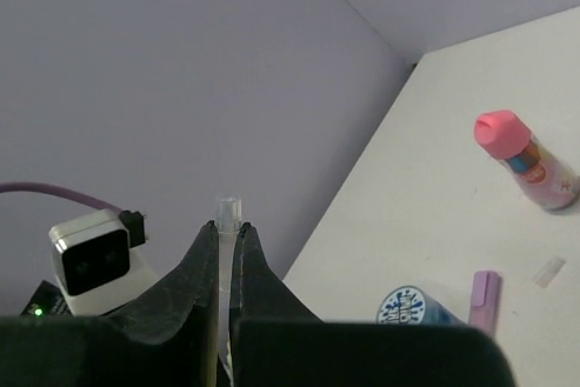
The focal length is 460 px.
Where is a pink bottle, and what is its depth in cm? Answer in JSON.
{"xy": [547, 181], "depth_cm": 45.0}
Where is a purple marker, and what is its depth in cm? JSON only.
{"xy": [487, 282], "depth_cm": 47.1}
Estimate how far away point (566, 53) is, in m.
0.601
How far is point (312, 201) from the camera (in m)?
0.897
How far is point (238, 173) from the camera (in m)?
0.843
